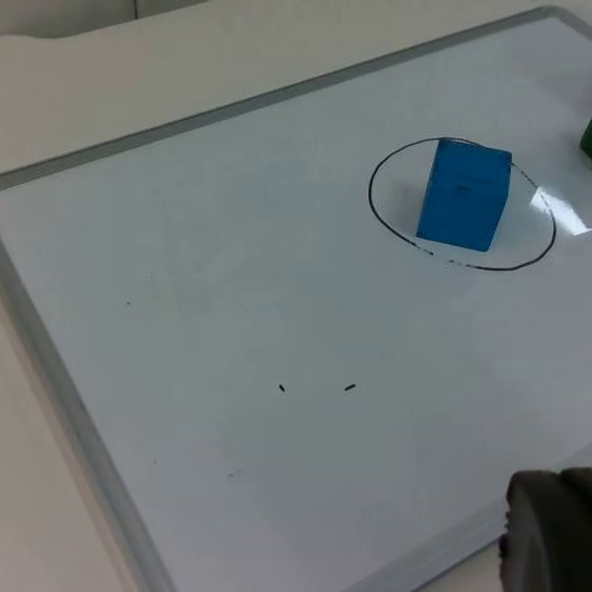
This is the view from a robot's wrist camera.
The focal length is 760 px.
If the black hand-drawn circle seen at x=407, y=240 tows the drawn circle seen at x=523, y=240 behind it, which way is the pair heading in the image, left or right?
left

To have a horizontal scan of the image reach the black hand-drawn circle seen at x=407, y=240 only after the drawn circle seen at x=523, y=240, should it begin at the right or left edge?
right

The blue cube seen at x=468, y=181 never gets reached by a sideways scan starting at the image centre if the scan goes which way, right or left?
left

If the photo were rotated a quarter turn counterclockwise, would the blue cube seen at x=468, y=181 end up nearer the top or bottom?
top

